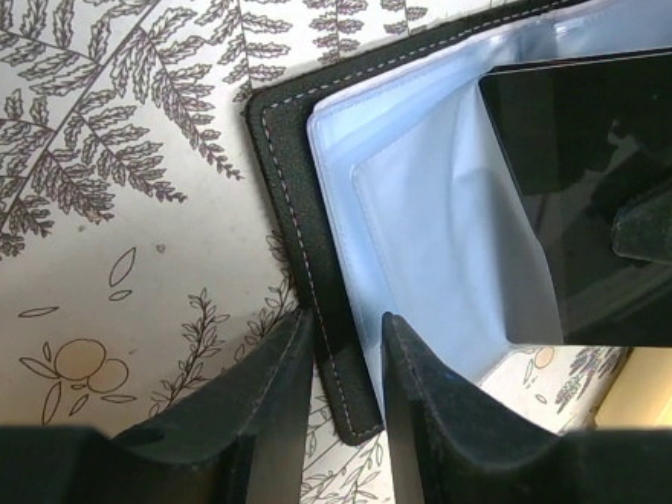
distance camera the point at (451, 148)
152mm
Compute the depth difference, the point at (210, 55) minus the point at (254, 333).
-27mm
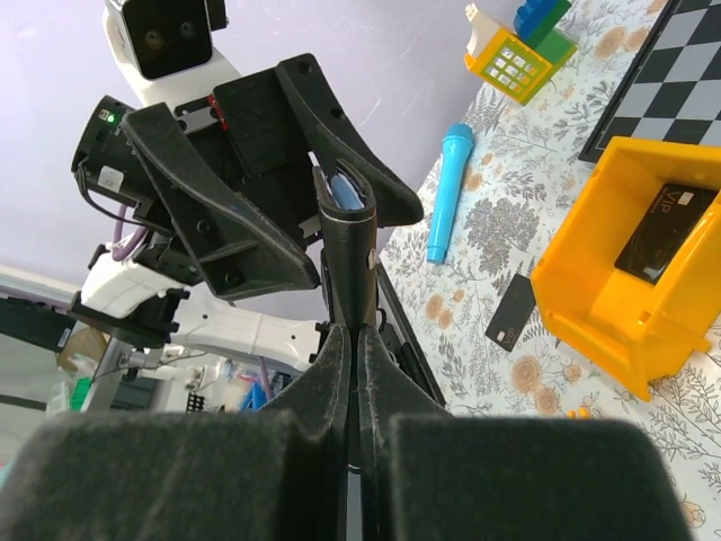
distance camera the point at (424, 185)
838mm
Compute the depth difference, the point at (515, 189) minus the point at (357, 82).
-175mm
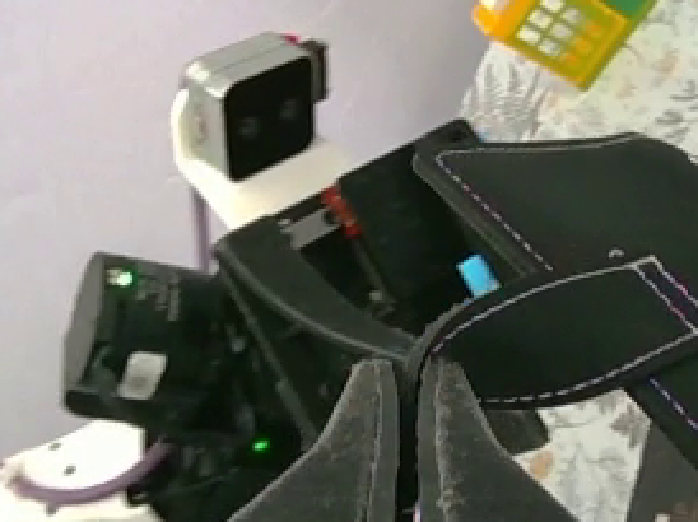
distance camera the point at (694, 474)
579mm
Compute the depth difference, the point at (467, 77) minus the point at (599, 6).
223mm
